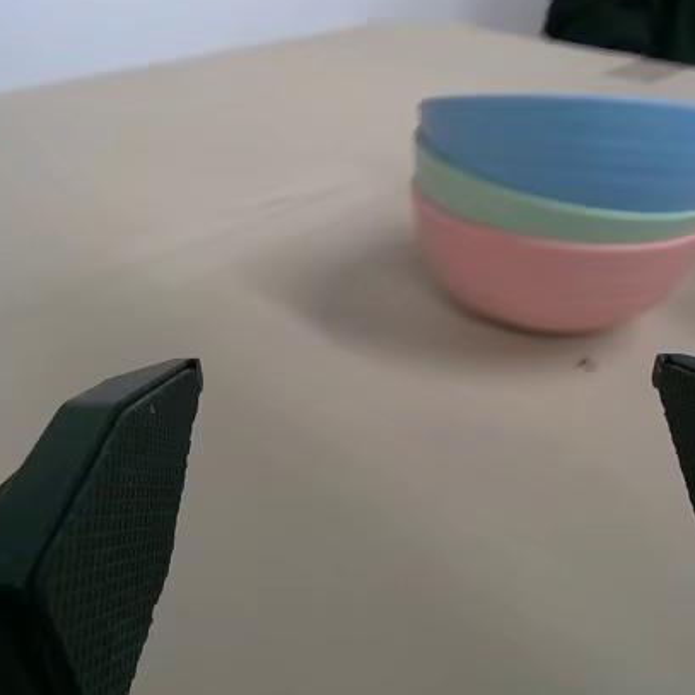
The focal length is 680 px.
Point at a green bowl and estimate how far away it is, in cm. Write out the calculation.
Location: (456, 190)
Edges: (415, 174), (694, 233)
Size in the image = √((694 − 415)² + (233 − 174)²) = 285 px
Real size ≈ 11.3 cm
Depth = focal length × real size ÷ size in the image = 680 × 11.3 ÷ 285 = 27.0 cm
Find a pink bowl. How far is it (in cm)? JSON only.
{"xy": [540, 284], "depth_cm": 26.3}
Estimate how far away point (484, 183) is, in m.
0.26
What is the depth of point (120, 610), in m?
0.07
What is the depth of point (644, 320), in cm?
30.1
